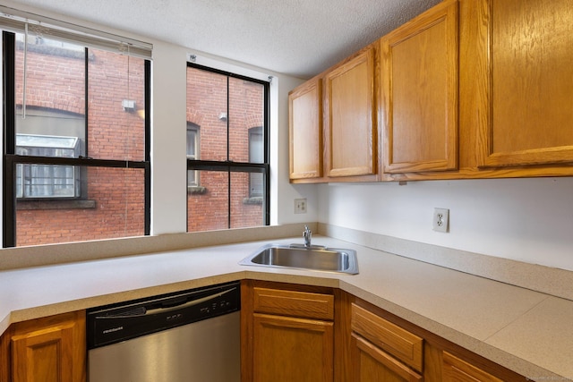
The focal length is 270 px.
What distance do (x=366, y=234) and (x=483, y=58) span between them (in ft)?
4.03

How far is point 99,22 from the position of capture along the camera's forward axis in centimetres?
156

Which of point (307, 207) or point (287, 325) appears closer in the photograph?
point (287, 325)

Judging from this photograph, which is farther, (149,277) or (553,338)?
(149,277)

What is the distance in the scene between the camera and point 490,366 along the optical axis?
0.79 metres

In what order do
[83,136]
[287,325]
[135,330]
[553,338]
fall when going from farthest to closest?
[83,136] > [287,325] > [135,330] > [553,338]

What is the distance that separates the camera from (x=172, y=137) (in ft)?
5.98

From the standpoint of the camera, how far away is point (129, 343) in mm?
1141

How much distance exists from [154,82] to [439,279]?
197cm

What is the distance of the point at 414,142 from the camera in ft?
4.11

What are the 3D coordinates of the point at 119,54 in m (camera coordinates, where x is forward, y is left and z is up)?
(1.65, 1.00, 0.82)

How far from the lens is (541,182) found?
1130mm

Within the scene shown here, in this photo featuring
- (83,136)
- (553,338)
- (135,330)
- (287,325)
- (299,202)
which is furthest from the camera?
(299,202)

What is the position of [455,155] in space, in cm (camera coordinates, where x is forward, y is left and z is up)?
(109, -67, 14)

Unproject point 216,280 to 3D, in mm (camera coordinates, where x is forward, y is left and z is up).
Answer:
(1317, 338, -430)

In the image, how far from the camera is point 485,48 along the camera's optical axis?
1.00 metres

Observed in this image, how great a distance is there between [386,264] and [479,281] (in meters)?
0.42

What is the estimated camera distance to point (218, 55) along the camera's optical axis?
6.40 feet

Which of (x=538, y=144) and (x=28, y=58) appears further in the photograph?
(x=28, y=58)

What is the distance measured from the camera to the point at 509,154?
3.10ft

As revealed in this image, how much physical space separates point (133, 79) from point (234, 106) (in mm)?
701

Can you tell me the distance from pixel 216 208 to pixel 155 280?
89cm

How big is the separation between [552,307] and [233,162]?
1.91 metres
